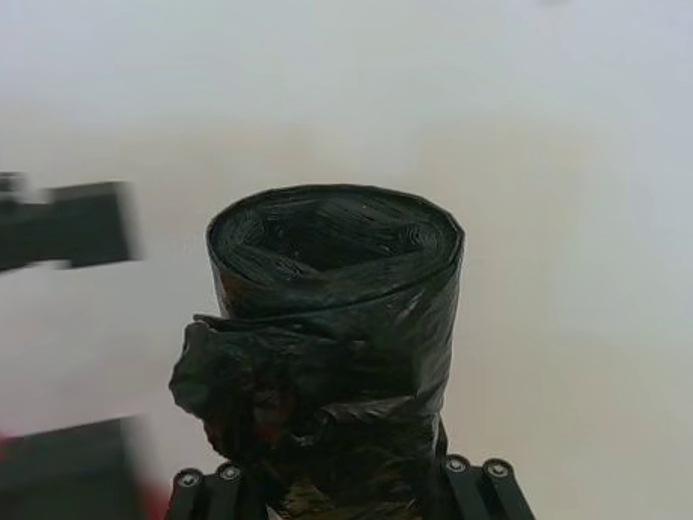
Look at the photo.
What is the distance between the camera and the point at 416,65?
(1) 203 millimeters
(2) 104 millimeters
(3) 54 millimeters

(1)

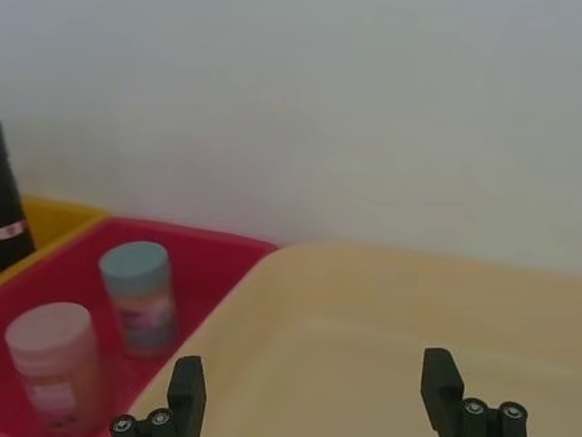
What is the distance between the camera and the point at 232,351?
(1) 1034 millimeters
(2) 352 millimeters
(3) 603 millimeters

(2)

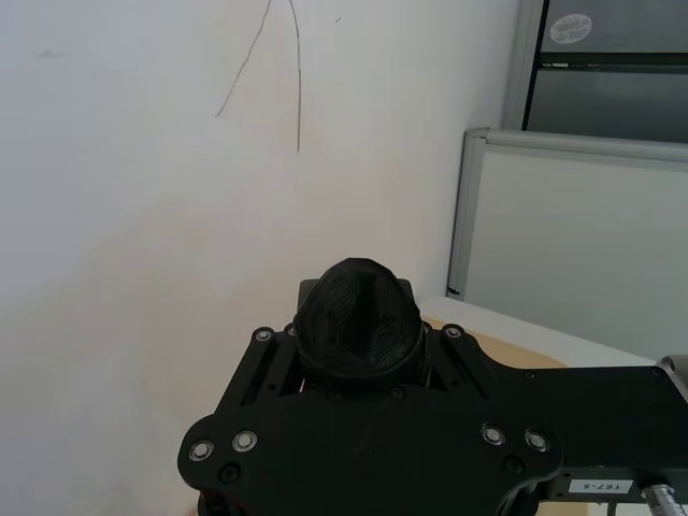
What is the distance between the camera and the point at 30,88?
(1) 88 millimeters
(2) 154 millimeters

(2)

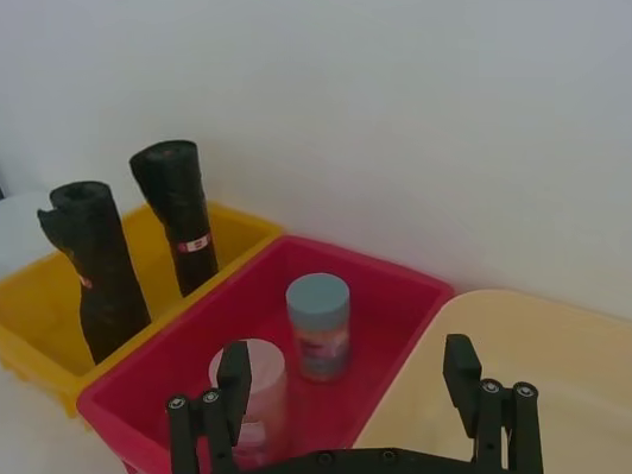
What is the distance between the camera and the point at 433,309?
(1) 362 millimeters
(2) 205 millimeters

(1)

